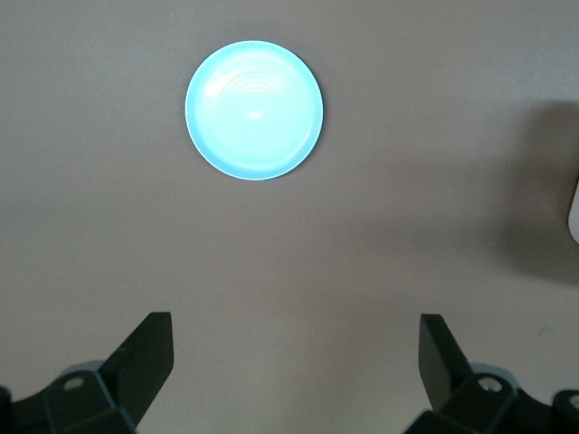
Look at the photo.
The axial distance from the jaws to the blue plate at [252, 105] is 41.6 centimeters.
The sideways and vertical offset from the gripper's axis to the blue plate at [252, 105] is 8.5 centimeters left and 12.7 centimeters up.
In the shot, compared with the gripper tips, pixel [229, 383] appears lower.
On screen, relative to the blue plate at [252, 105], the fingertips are lower.
